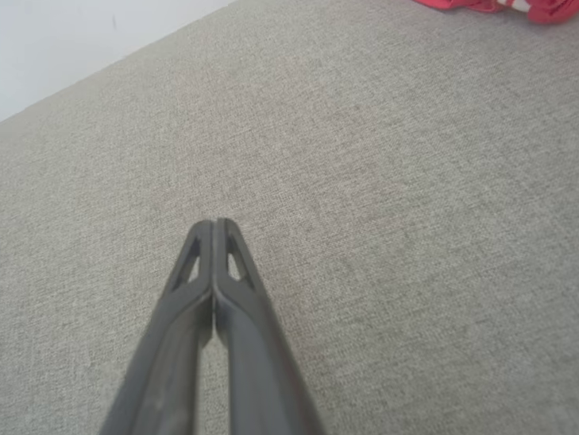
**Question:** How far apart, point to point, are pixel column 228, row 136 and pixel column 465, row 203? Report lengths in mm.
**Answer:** It's about 123 millimeters.

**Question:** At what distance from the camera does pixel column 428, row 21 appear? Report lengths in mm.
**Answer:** Roughly 234 millimeters from the viewpoint.

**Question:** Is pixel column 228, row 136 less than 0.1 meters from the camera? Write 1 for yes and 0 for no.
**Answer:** 0

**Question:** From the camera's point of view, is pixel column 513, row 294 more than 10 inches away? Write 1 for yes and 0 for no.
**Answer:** 0

